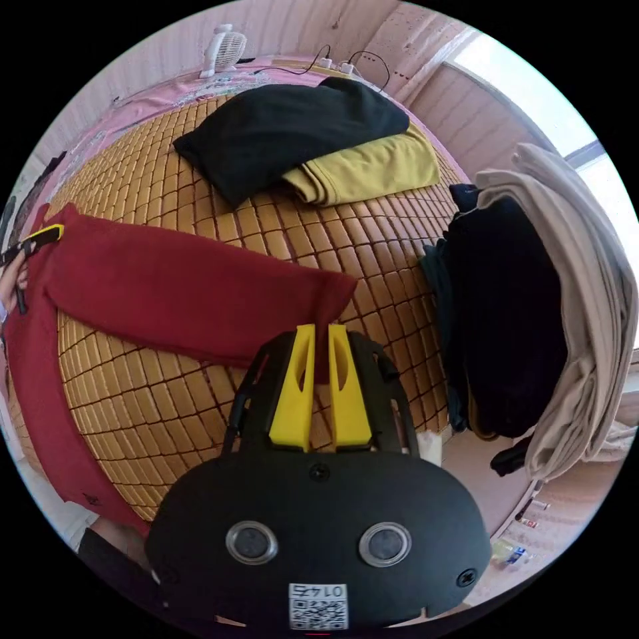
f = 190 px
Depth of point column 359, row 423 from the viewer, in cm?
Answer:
6.3 cm
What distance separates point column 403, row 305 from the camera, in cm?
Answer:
21.7 cm
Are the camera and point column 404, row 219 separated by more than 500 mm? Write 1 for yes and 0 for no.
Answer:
0
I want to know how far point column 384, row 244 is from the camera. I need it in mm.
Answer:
220 mm
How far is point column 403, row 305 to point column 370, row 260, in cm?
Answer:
6.7 cm
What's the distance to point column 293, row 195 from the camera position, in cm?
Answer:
19.9 cm
